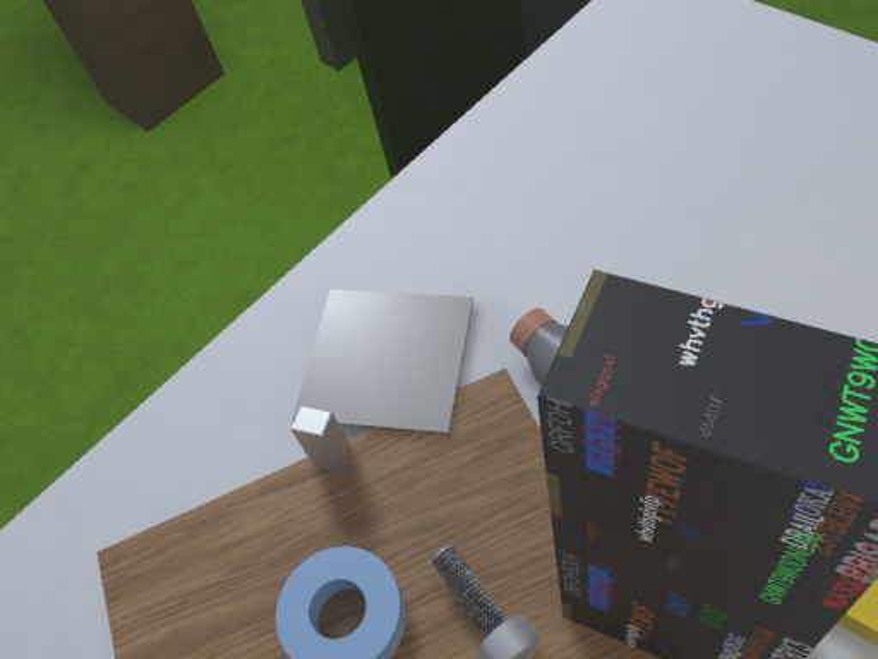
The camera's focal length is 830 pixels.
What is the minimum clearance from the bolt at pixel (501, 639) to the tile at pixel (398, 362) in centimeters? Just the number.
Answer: 7.7
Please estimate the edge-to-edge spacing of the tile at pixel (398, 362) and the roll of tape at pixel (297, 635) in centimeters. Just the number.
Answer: 8.3
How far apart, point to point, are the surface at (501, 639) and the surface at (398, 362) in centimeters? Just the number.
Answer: 19.7
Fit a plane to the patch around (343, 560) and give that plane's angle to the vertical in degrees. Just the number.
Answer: 90
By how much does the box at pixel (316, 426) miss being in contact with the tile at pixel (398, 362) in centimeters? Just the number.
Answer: 1.4
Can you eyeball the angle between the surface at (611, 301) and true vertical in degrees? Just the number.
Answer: 90
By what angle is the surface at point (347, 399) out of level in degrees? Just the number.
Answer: 0
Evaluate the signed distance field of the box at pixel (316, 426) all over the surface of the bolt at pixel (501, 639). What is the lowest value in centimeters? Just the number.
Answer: 8.6
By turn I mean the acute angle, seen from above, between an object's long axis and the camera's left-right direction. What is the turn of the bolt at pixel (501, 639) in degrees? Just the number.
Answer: 55
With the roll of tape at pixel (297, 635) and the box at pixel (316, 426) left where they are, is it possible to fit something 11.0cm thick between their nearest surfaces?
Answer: no
